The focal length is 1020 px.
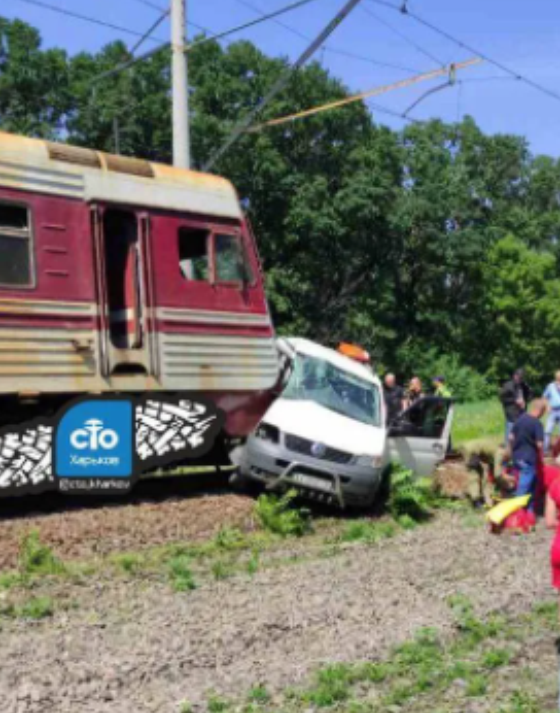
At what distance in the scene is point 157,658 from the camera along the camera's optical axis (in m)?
7.28

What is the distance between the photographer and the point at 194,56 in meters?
46.1

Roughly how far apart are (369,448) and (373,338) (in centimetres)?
3597

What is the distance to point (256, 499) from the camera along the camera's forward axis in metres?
12.8

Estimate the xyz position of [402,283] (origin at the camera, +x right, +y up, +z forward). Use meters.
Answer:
(6.38, 3.79, 53.00)

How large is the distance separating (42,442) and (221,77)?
36926 millimetres

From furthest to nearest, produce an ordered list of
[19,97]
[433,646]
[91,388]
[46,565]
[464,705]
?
[19,97], [91,388], [46,565], [433,646], [464,705]

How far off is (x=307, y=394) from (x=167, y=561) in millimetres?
3869

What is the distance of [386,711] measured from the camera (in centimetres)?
624

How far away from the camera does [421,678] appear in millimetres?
6753

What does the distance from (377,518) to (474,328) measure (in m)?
49.2

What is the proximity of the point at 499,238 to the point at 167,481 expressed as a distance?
170 ft

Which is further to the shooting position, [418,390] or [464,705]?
[418,390]

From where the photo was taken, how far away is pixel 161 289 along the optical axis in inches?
488

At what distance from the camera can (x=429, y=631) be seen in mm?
7848

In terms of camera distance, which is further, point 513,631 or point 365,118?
point 365,118

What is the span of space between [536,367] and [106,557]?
2176 inches

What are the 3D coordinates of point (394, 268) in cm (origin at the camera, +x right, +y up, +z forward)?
(571, 434, 5082)

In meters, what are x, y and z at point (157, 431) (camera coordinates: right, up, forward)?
(-1.45, -0.90, 12.25)

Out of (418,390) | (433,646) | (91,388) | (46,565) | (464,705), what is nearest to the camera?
(464,705)

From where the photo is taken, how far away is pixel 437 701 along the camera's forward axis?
21.0 ft

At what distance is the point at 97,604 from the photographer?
881 cm

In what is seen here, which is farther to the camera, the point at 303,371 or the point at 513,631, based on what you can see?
the point at 303,371
